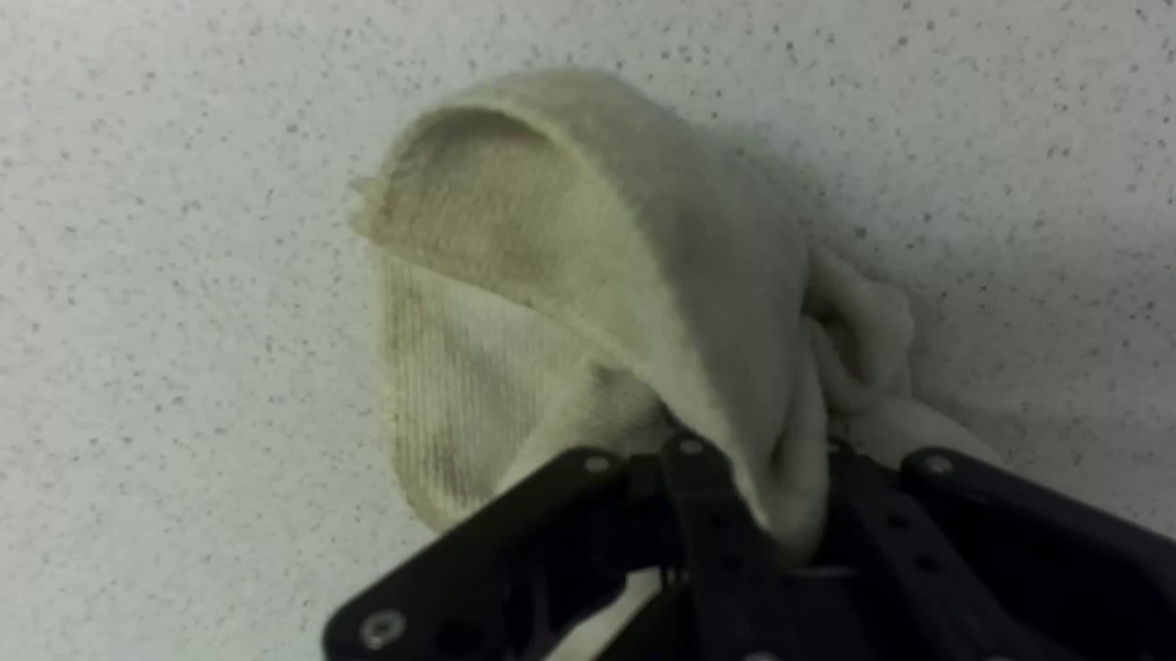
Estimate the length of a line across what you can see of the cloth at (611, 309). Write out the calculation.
Physical size: about 12.5 cm
Edges: (383, 288), (910, 337)
Apparent size = sqrt((910 - 383)^2 + (337 - 288)^2) = 529 px
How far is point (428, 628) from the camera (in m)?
0.085
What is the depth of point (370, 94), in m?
0.157
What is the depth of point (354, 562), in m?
0.202
